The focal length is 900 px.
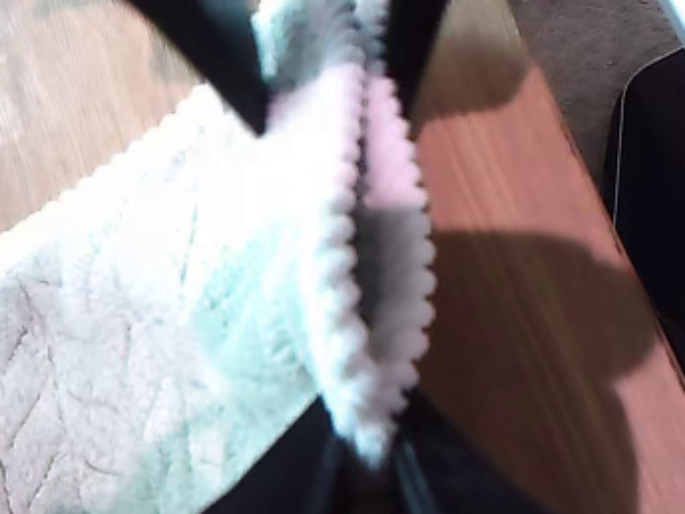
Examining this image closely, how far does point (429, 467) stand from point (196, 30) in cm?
9.3

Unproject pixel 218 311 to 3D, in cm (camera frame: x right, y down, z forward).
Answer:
(-3.0, 1.3, 21.5)

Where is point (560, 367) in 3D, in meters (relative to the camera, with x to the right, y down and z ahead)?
(0.048, 0.024, 0.199)

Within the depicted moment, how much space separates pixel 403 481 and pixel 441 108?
12.8 cm

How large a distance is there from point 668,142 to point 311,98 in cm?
73.1

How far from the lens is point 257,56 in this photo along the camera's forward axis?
181 mm

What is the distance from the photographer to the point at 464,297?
0.685 ft

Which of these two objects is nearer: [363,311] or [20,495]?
[363,311]

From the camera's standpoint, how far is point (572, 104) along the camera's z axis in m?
0.935

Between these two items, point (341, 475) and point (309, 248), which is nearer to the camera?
point (341, 475)

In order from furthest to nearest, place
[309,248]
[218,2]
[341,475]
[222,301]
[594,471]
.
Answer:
[222,301], [594,471], [218,2], [309,248], [341,475]

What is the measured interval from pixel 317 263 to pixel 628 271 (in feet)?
0.312

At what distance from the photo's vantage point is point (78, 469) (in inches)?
8.74

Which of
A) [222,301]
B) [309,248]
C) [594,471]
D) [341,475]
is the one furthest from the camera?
[222,301]

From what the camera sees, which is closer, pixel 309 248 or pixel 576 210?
pixel 309 248

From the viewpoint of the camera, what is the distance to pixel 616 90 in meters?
0.925

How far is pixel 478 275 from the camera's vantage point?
8.20 inches

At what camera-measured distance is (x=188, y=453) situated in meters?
0.214

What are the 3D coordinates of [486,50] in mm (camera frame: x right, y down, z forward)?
(35, -50, 215)

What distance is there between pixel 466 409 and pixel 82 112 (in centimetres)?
13.6

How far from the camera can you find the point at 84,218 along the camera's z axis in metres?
0.236

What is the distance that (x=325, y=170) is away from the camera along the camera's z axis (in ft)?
0.471

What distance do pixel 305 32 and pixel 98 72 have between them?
98 mm
